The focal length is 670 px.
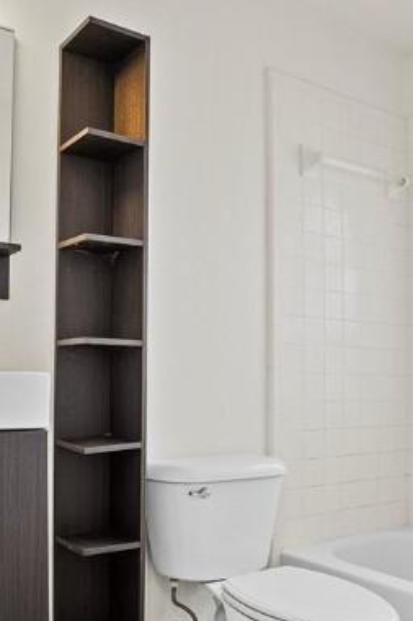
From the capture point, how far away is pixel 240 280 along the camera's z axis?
2552 millimetres

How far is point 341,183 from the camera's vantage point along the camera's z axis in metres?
2.94

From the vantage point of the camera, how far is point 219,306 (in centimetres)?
248

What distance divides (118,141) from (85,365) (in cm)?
69

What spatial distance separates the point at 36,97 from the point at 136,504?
50.1 inches

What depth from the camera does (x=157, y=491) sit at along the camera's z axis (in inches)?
80.7

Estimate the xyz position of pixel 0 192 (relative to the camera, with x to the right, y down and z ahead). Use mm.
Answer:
(-602, -343, 1954)

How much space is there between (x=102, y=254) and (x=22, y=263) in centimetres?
29

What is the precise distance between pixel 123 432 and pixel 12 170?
33.7 inches

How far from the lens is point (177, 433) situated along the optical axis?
229cm

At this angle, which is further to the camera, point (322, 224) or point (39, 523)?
point (322, 224)

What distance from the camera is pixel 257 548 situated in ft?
7.25

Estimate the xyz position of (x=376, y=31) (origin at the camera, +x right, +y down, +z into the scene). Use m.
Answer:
(0.70, -1.16, 3.09)

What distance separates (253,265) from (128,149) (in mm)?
710

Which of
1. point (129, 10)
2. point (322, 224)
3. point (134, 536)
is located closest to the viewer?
point (134, 536)

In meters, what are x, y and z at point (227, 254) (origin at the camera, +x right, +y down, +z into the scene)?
(0.07, -0.20, 2.52)

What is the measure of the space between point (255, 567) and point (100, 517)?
21.7 inches

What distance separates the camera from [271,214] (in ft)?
8.72

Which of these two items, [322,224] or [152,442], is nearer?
[152,442]

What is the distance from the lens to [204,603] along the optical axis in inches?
92.0

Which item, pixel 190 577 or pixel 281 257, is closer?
pixel 190 577

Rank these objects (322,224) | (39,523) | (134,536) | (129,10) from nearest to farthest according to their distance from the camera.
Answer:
(39,523)
(134,536)
(129,10)
(322,224)

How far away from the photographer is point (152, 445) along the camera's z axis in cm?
222
